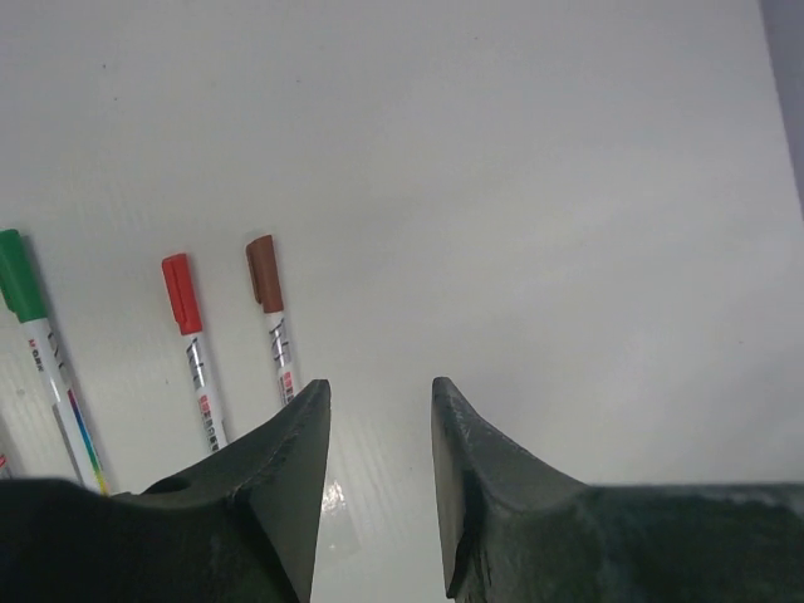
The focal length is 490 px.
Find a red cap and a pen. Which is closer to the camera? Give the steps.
Red cap: pixel (177, 264), depth ≈ 24.2 cm
Pen: pixel (18, 283), depth ≈ 21.6 cm
Comparison: 21.6 < 24.2
Closer to the camera: pen
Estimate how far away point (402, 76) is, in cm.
30.7
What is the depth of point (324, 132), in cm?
28.5
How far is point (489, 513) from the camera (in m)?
0.061
